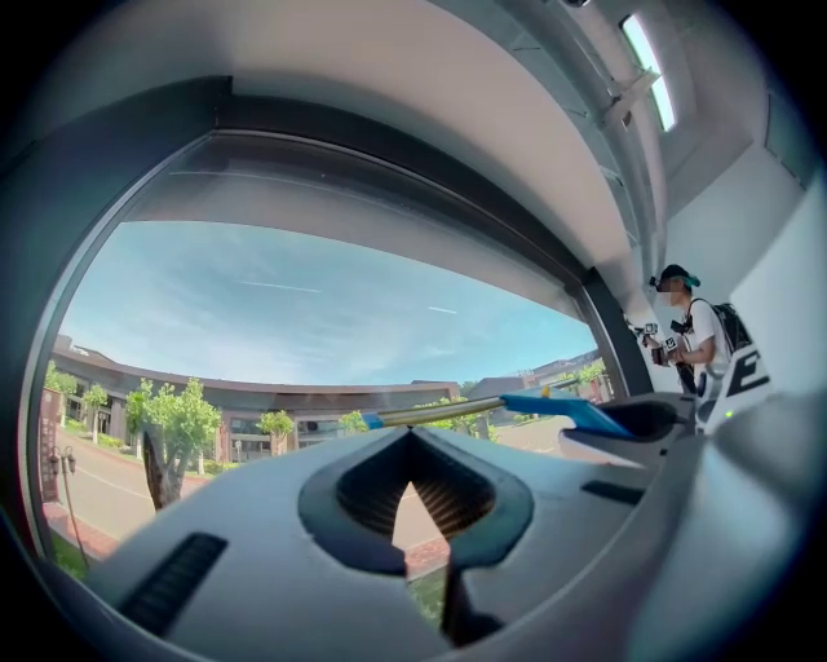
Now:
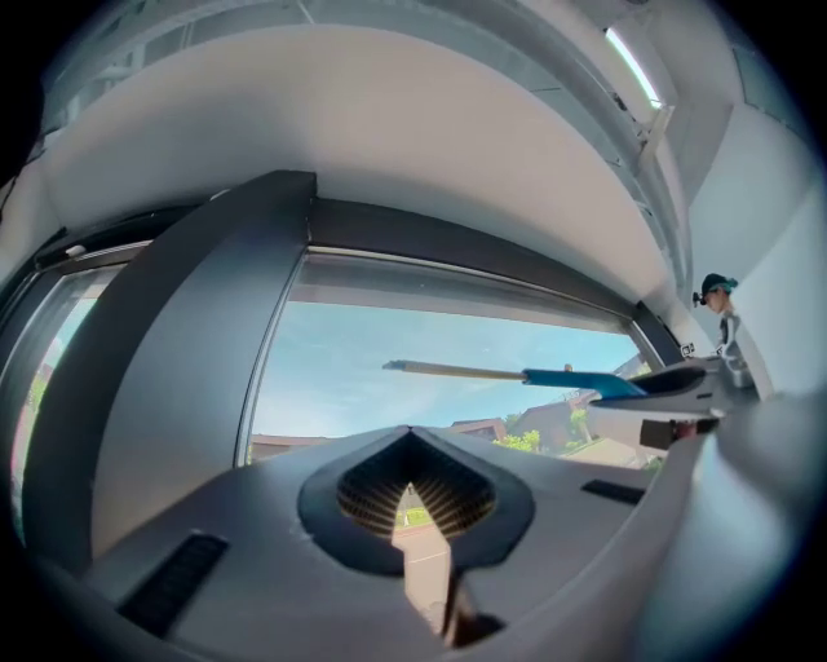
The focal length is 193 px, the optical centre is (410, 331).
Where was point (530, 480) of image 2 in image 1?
on the gripper
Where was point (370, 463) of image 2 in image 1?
on the gripper
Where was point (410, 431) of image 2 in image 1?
on the gripper
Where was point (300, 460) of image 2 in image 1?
on the gripper
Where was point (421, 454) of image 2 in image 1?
on the gripper
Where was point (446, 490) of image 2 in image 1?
on the gripper
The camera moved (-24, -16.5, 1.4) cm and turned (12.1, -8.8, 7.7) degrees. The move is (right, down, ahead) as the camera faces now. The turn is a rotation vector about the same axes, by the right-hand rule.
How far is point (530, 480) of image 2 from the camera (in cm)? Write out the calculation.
In image 1: it moves with the camera, so can't triangulate
Depth by eye: about 5.1 cm
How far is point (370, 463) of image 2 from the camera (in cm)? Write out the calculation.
In image 1: it moves with the camera, so can't triangulate
Depth by eye: about 7.2 cm
